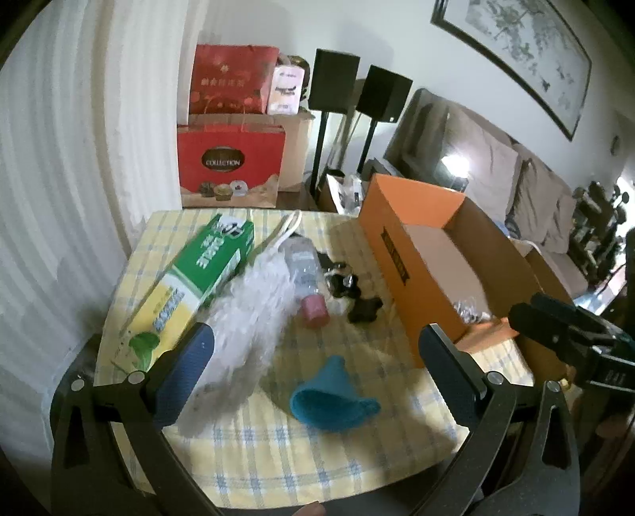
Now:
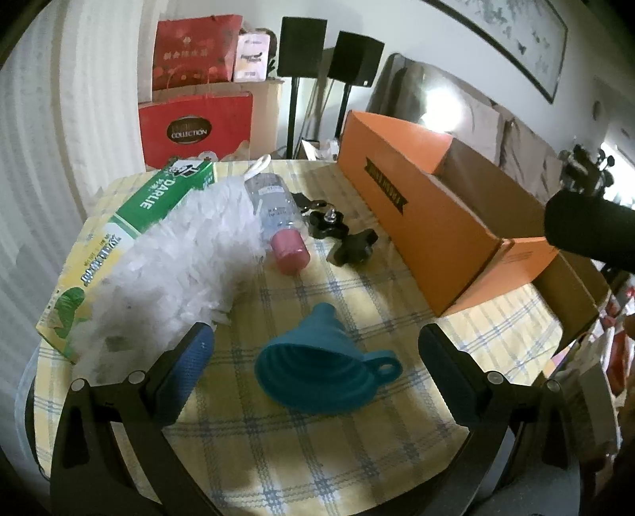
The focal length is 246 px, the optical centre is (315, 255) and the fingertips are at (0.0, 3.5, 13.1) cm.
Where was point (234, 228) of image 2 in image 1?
[277, 298]
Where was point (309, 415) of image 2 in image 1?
[320, 429]
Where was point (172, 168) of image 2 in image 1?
[218, 223]
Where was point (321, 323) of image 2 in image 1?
[331, 373]
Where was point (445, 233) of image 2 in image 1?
[432, 312]
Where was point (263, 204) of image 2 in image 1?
[298, 273]
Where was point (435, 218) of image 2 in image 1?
[427, 298]
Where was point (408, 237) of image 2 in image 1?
[406, 304]
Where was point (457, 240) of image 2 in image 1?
[440, 319]
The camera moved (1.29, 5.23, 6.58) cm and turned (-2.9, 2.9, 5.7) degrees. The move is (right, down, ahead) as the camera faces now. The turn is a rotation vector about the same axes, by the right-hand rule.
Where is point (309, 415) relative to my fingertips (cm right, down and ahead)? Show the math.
Match in image 1: (320, 429)
Lens distortion: too large to triangulate
Depth by eye ≈ 12.5 cm
Right of the camera ≈ -0.3 cm
Down from the camera ≈ 9.6 cm
Offset = (right, down, depth) − fingertips = (-0.3, 9.6, 12.5) − (0.0, 3.5, 13.1) = (-0.3, 6.1, -0.6) cm
Between the fingers? no
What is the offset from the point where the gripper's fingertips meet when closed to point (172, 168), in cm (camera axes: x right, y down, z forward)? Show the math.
Match in image 1: (218, 223)
Lens distortion: too large to triangulate
Depth by eye ≈ 21.9 cm
Right of the camera ≈ -15.4 cm
Down from the camera ≈ -9.4 cm
Offset = (right, down, depth) − fingertips = (-15.4, -9.4, 21.9) − (0.0, 3.5, 13.1) = (-15.4, -12.9, 8.8) cm
Between the fingers? no
